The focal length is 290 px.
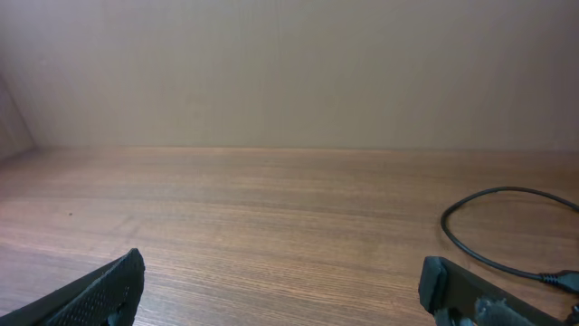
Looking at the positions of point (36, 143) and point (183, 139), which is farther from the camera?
point (36, 143)

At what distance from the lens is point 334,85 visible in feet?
1.901

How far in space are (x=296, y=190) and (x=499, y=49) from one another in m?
0.410

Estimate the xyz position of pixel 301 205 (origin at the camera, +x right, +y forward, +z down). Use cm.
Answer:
(2.3, 45.5, 6.6)

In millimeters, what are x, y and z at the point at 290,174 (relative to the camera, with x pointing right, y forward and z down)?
(8, 549, 22)

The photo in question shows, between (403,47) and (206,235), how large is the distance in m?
0.456

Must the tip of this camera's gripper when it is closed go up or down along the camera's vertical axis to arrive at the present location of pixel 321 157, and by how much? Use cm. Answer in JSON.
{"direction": "up", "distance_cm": 4.6}

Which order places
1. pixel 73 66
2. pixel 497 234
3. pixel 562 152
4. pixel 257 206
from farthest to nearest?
pixel 73 66 > pixel 562 152 > pixel 257 206 > pixel 497 234

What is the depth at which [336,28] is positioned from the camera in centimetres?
53.3

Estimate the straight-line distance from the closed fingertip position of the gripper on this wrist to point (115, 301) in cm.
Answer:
4.9

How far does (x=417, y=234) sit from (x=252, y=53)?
45.1cm

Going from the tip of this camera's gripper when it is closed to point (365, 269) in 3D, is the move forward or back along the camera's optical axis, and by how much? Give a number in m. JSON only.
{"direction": "forward", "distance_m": 0.233}

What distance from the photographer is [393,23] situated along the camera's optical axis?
50.5 cm

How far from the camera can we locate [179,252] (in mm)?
387

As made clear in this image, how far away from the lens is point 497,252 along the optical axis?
1.078ft

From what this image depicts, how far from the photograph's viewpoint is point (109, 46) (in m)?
0.677

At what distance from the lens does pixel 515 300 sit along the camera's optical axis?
0.065 metres

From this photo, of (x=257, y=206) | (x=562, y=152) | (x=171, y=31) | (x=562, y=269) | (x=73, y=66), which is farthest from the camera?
(x=73, y=66)

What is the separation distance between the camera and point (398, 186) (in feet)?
1.545

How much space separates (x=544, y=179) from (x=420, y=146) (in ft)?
0.653

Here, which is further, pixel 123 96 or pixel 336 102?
pixel 123 96

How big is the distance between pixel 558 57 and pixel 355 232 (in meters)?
0.436

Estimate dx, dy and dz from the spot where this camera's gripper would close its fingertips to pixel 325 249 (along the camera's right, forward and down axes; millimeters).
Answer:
(48, 269, 73)

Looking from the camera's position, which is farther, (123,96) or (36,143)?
(36,143)

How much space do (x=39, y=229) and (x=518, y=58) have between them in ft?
2.731

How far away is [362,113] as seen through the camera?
1.932 ft

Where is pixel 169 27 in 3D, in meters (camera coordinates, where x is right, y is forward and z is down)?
(-0.248, 0.617, -0.285)
